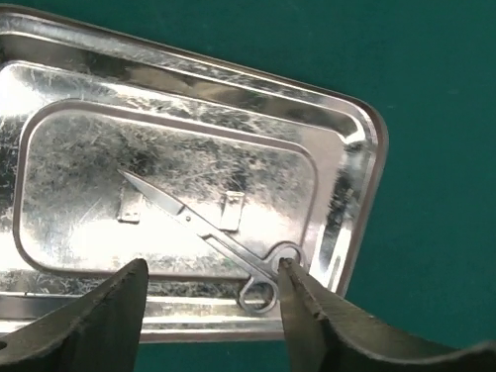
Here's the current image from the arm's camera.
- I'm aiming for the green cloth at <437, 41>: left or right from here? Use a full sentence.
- The lateral correction needed for the green cloth at <437, 41> is to the right.
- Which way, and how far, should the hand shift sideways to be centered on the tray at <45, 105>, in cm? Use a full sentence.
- The left/right gap between the gripper fingers and the tray at <45, 105> measures 8.4 centimetres left.
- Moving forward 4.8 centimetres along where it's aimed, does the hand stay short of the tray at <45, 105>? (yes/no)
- Yes
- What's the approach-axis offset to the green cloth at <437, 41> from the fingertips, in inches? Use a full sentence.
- The remaining forward travel before the fingers are even with the green cloth at <437, 41> is 6.7 inches.
